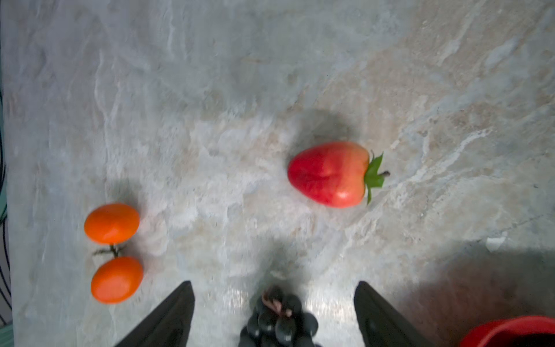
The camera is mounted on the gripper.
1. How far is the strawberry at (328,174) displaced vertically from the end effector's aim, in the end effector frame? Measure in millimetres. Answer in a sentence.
Go 13mm up.
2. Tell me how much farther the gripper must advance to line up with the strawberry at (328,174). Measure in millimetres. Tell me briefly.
Close to 91mm.
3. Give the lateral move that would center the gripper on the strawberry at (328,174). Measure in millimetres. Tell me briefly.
Just about 48mm right.
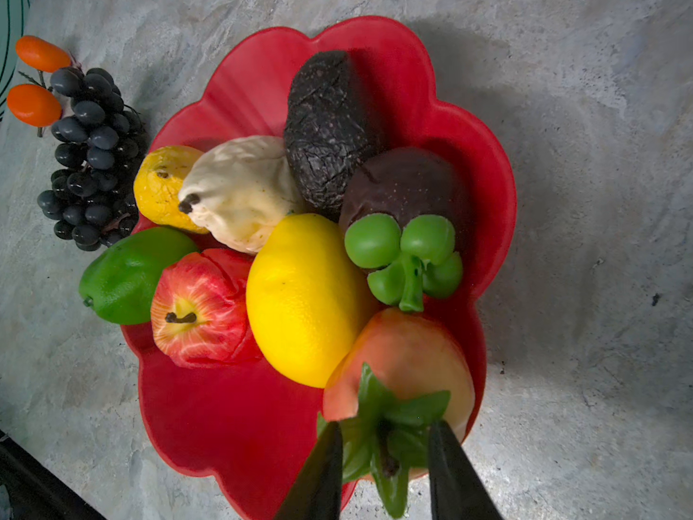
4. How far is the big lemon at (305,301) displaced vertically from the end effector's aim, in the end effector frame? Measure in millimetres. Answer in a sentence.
Go 3mm up.
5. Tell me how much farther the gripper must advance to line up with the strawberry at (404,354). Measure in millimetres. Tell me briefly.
Close to 19mm.
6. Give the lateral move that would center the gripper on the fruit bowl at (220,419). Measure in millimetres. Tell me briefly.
Just about 98mm left.
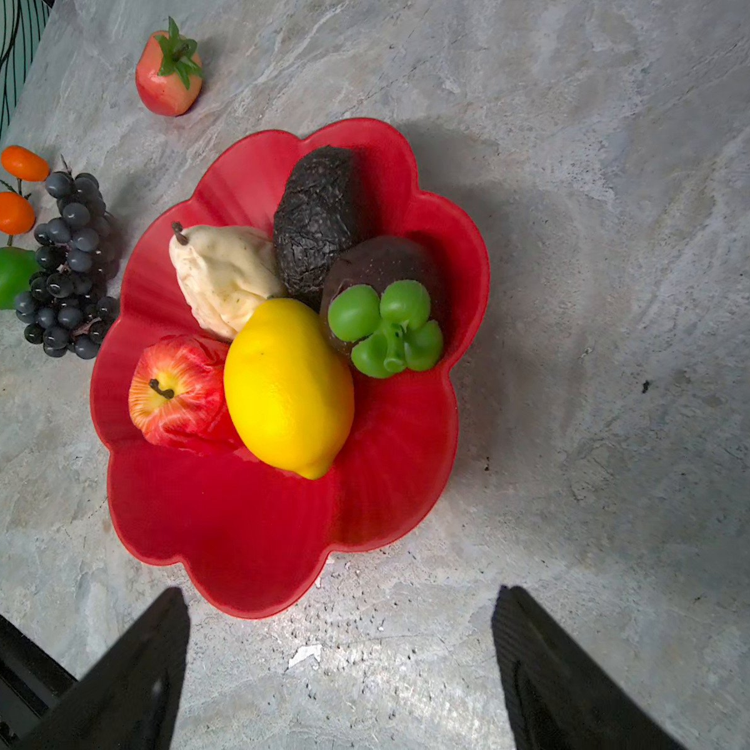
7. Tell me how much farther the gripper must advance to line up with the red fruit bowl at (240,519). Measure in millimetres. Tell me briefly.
Close to 118mm.
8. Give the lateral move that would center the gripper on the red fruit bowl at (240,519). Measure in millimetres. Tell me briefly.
Just about 54mm left.
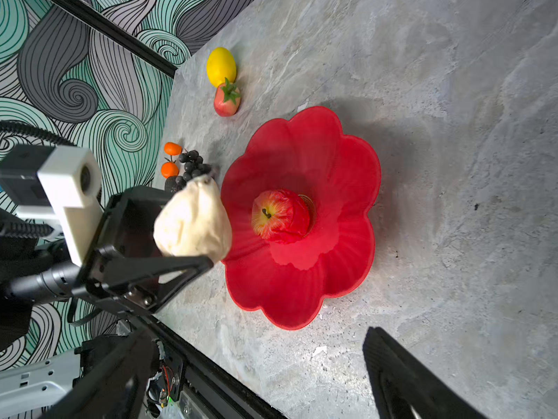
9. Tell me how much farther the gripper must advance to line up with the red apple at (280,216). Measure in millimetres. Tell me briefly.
Close to 182mm.
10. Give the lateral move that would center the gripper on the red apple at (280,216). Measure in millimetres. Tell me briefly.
Just about 30mm right.
